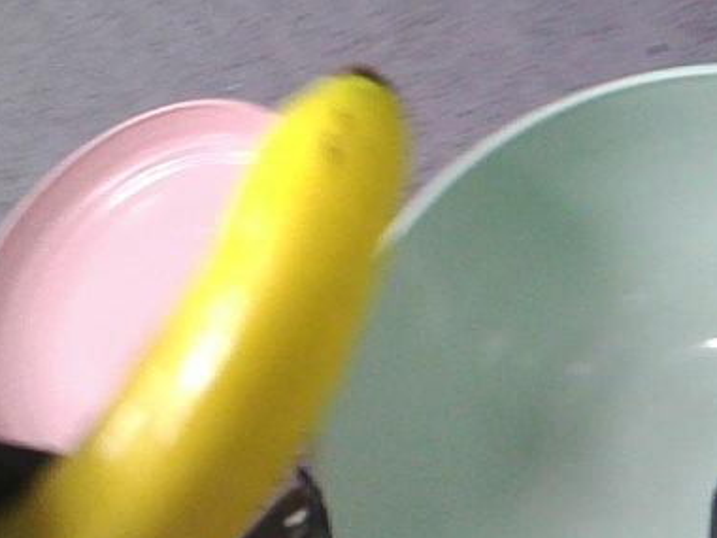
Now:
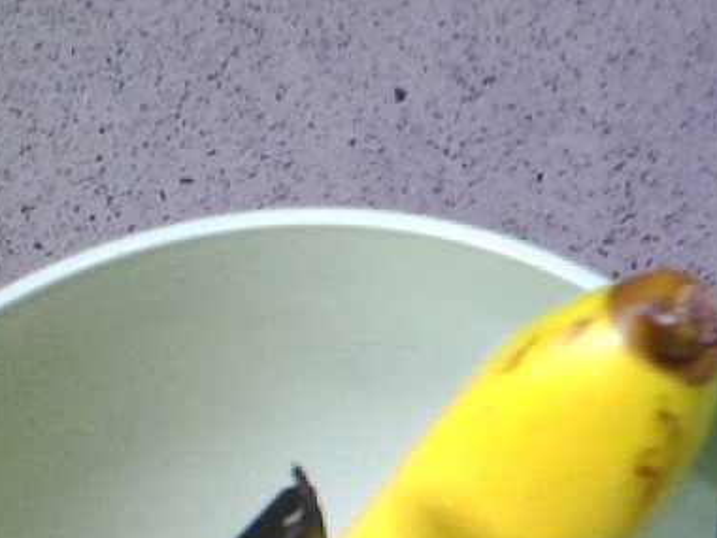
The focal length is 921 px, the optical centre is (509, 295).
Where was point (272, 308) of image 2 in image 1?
[606, 133]
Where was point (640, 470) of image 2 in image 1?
moved
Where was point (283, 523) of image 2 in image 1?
on the gripper
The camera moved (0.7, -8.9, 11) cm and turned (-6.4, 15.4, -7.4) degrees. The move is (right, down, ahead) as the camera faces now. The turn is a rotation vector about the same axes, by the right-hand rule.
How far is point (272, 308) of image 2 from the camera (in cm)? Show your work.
Same point in image 1: (606, 133)
Lens distortion: small
Without the rotation = (606, 133) rotated by (6.4, -15.4, 7.4) degrees = (384, 21)
Disparity in y = 21 − 308 = -287 px
Pixels from centre = 21 − 295 = -274 px
Depth = (focal length × move down − pixels from centre × move ahead) / disparity = (921 × (-8.9) − (-274) × 11) / (-287) = (-8196.9 − (-3014)) / (-287) = -5182.9 / (-287) = 18.1 cm
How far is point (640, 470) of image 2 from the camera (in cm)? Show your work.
Same point in image 1: it moved, so can't triangulate
Estimated depth ≈ 13.5 cm
